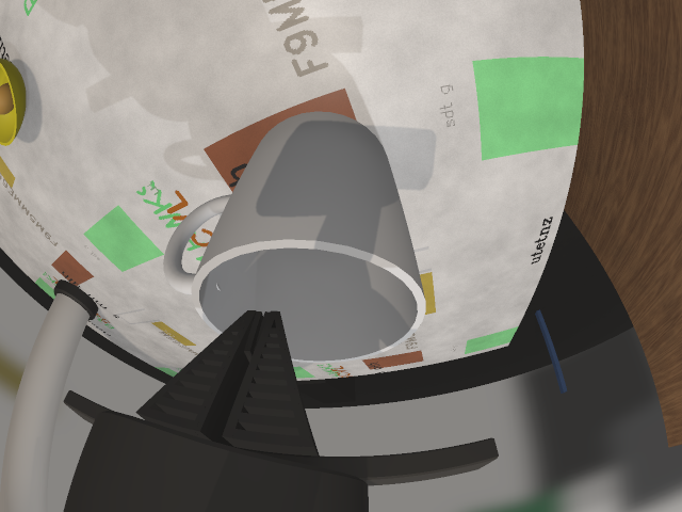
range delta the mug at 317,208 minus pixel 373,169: -3.1 cm.
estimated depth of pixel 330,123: 12.1 cm.
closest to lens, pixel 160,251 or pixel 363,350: Pixel 363,350.
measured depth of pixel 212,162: 15.3 cm.
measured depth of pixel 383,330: 12.2 cm.
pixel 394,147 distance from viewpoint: 14.9 cm.
